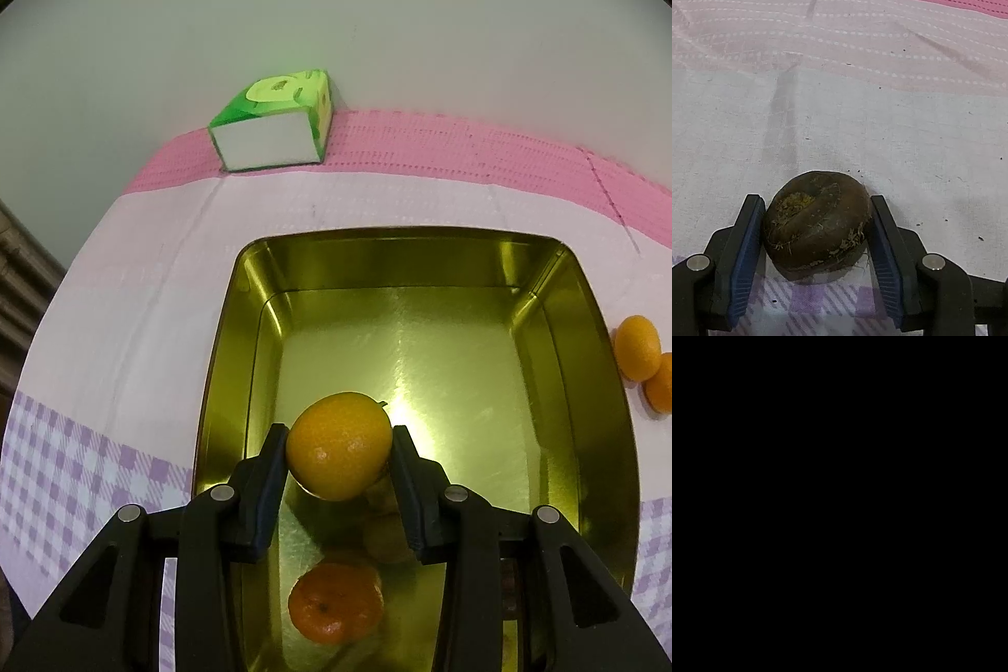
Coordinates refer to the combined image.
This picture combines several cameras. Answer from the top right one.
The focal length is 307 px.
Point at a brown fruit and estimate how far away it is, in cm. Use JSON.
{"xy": [818, 227], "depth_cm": 9.1}
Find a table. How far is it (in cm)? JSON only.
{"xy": [915, 113], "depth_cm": 15.6}
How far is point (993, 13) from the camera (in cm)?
24.1
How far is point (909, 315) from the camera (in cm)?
6.1
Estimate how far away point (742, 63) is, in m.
0.181
